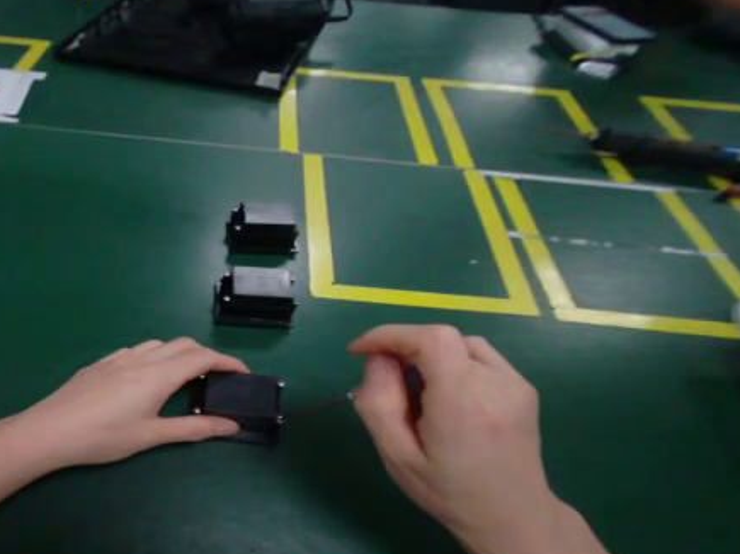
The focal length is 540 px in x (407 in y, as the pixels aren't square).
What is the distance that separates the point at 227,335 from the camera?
0.399 metres

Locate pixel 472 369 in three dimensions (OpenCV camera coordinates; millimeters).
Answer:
(37, 48, 231)

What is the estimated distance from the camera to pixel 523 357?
0.472 metres

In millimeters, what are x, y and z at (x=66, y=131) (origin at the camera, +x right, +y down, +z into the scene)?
(-325, -221, 553)

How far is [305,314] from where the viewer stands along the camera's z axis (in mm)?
443

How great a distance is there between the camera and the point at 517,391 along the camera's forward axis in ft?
0.791

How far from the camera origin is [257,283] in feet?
1.324

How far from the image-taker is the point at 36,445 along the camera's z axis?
8.73 inches

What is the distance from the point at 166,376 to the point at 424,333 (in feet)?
0.477

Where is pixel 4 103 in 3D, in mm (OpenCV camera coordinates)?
(-420, -283, 574)

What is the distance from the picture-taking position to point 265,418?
32.3 centimetres

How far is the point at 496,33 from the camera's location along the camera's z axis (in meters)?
2.077

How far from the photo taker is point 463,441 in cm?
22.2
